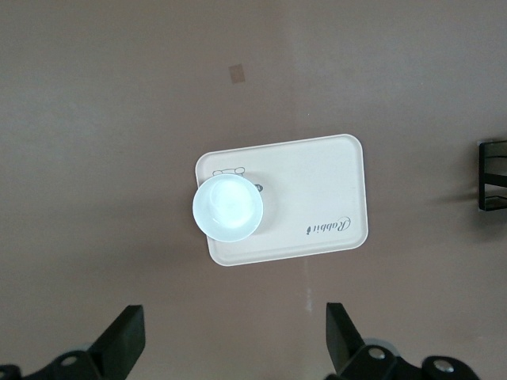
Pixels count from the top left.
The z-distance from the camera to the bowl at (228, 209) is 22 inches.
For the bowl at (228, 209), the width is 5 inches.
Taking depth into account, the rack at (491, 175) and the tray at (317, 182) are 12 inches apart.
